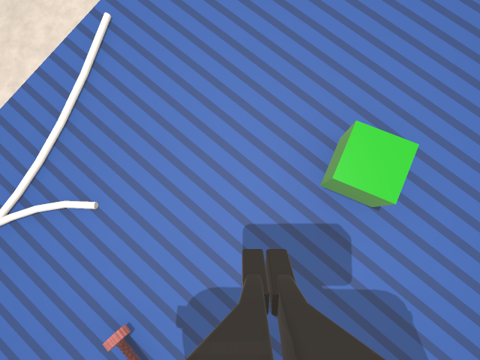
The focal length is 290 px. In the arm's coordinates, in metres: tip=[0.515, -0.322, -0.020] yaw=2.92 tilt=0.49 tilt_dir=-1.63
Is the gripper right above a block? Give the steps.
Block: at (370, 165)
Where the gripper would land: (264, 244)
Error right in the image ≈ 0.051 m
Error up in the image ≈ 0.040 m
Image right, in the arm's axes = (cos(yaw), sin(yaw)) = (cos(2.92), sin(2.92)) = (-0.976, 0.220)
Image up, in the arm's axes = (-sin(yaw), cos(yaw)) = (-0.220, -0.976)
Move = error right × image right + error up × image up = 0.051 × (-0.976, 0.220) + 0.040 × (-0.220, -0.976) = (-0.059, -0.028) m
Target = tip + move = (0.515, -0.322) + (-0.059, -0.028) = (0.456, -0.350) m
Distance to move = √((-0.059)² + (-0.028)²) = 0.065 m
Lined up (within 0.02 m)? 0.065 ≥ 0.02, so no
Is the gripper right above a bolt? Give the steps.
Bolt: at (121, 343)
Where the gripper would land: (264, 244)
Error right in the image ≈ -0.079 m
Error up in the image ≈ -0.054 m
Image right, in the arm's axes = (cos(yaw), sin(yaw)) = (cos(2.92), sin(2.92)) = (-0.976, 0.220)
Image up, in the arm's axes = (-sin(yaw), cos(yaw)) = (-0.220, -0.976)
Move = error right × image right + error up × image up = -0.079 × (-0.976, 0.220) + (-0.054) × (-0.220, -0.976) = (0.089, 0.035) m
Target = tip + move = (0.515, -0.322) + (0.089, 0.035) = (0.604, -0.287) m
Distance to move = √(0.089² + 0.035²) = 0.096 m
Lined up (within 0.02 m)? 0.096 ≥ 0.02, so no
